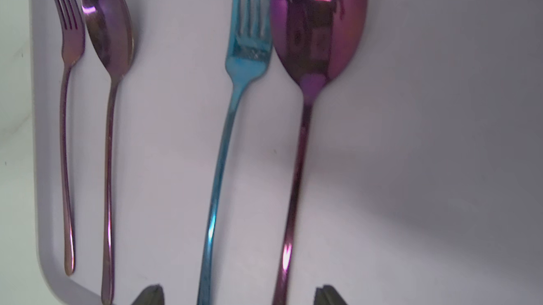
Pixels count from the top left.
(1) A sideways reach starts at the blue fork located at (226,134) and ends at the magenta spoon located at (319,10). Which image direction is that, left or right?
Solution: right
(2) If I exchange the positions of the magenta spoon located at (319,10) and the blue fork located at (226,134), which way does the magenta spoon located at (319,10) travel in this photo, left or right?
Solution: left
